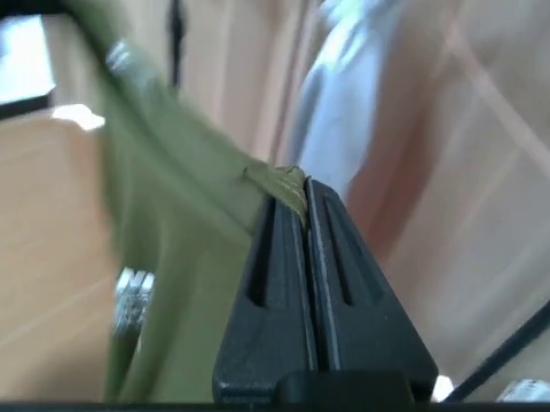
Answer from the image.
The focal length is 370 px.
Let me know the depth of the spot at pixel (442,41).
62.3cm.

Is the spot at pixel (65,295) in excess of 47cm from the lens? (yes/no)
Yes.

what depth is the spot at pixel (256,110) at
89.3cm.

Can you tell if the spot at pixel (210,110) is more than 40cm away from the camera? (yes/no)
Yes.

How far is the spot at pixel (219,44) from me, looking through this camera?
81.6cm.

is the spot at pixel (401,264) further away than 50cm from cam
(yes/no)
Yes.

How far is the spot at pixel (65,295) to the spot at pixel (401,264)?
90.0cm.

